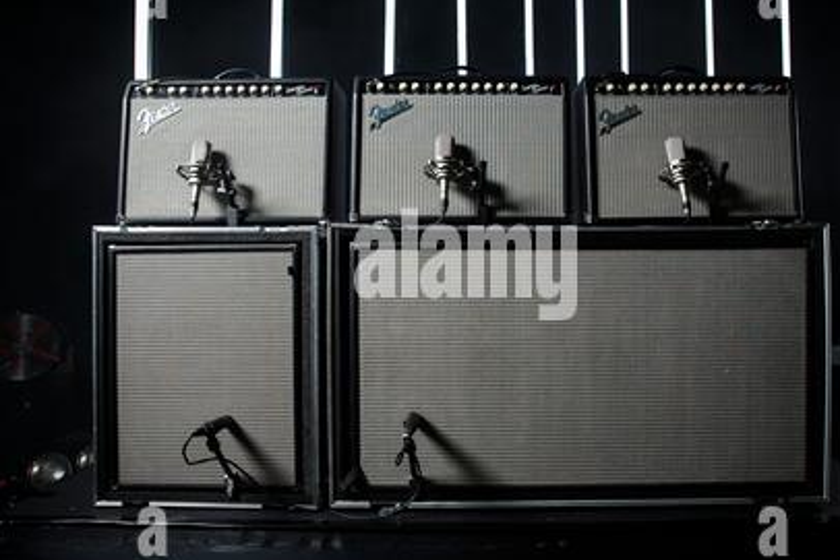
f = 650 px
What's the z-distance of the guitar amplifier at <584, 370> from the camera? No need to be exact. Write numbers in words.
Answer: one hundred fifty-seven centimetres
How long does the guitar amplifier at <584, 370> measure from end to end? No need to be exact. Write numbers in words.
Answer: one hundred eighteen centimetres
